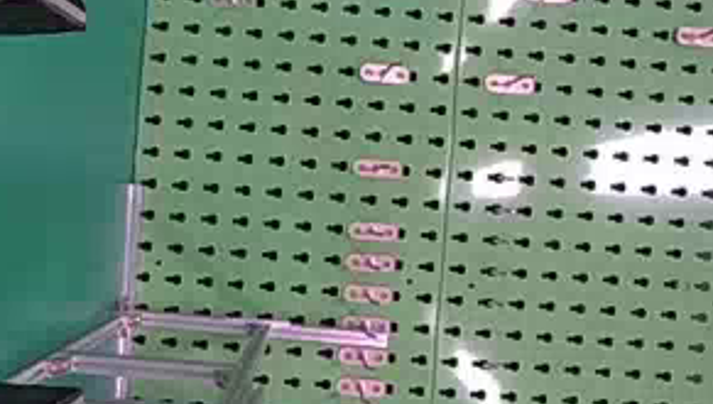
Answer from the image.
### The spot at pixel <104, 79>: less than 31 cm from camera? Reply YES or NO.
NO.

